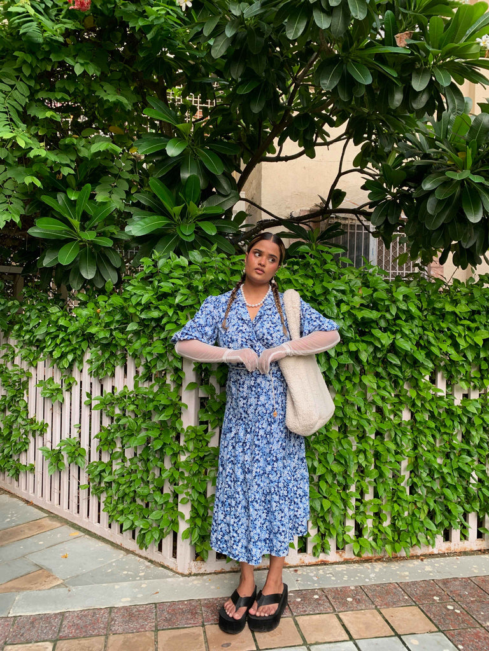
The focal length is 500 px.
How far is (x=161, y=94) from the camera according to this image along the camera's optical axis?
4.35 metres

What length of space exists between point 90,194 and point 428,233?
2302 mm

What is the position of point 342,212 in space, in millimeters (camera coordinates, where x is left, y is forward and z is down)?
(-910, 4617, -1059)

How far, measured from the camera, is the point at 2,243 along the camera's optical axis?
4660 mm

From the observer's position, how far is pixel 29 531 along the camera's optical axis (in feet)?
11.1

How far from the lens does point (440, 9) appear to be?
120 inches

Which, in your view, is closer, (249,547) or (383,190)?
(249,547)

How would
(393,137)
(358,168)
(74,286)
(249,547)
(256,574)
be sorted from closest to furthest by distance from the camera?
(249,547) < (256,574) < (74,286) < (393,137) < (358,168)

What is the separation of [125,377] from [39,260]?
4.07 ft

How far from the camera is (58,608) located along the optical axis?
2.48m

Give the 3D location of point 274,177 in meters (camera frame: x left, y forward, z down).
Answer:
(-0.41, 6.92, -2.07)

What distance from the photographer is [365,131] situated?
4.05m

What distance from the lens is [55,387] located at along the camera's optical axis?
3.54 meters

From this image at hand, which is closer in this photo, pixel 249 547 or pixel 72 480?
pixel 249 547

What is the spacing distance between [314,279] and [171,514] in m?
1.60

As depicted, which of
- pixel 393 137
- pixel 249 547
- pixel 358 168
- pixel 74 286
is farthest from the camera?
pixel 358 168

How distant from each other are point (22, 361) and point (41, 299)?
51cm

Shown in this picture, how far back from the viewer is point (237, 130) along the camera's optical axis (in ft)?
13.0

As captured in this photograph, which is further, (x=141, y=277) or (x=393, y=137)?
(x=393, y=137)

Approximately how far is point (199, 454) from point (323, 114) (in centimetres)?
306

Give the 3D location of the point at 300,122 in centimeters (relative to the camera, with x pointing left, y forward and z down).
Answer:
(-46, 412, -169)

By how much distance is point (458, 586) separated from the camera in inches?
108

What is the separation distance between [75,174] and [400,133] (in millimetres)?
2541
